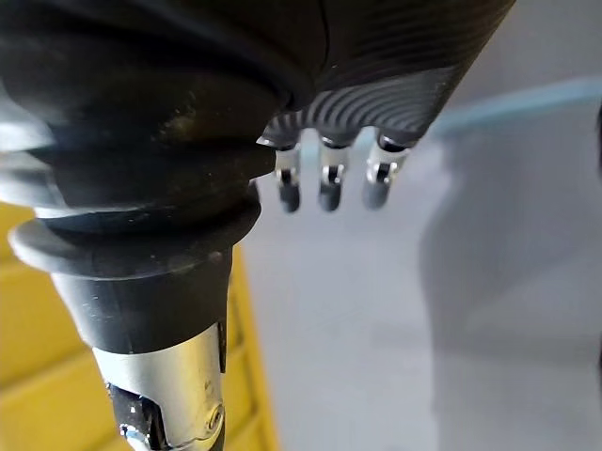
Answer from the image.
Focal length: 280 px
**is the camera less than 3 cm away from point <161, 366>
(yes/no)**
no

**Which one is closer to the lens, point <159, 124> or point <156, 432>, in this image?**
point <159, 124>

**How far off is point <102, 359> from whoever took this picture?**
7.5 cm

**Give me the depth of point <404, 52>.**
6.7 cm

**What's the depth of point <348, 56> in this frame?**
6.7 cm

